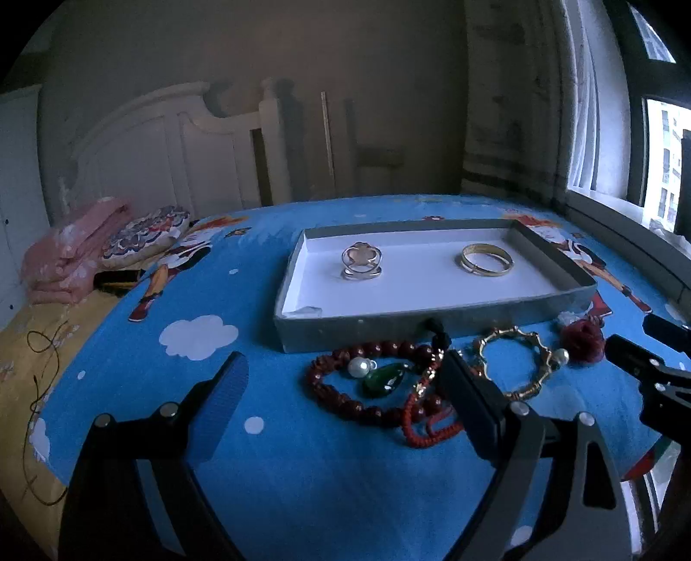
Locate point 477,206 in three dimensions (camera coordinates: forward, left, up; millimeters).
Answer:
(475, -268, 157)

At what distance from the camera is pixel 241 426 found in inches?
5.37

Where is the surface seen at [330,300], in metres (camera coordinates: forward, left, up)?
(0.241, 0.013, -0.014)

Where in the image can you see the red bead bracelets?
[367, 388]

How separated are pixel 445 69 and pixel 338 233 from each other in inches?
36.88

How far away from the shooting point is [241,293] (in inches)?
10.49

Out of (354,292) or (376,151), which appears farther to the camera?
(376,151)

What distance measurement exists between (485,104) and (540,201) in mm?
336

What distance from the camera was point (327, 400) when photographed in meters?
0.147

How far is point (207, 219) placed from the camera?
0.537 m

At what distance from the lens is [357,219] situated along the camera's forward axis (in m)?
0.437

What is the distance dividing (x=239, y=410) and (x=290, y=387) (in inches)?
1.49

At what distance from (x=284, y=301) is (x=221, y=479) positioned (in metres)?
0.134

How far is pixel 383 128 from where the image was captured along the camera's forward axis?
2.833 feet

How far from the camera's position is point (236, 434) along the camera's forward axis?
5.17 inches

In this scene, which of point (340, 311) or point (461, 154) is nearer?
point (340, 311)

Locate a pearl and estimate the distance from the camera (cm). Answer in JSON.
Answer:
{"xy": [360, 367], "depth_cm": 16.3}

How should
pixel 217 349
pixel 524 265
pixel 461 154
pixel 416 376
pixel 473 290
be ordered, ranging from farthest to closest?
pixel 461 154 > pixel 524 265 > pixel 473 290 > pixel 217 349 > pixel 416 376

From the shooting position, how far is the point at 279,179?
0.929 meters
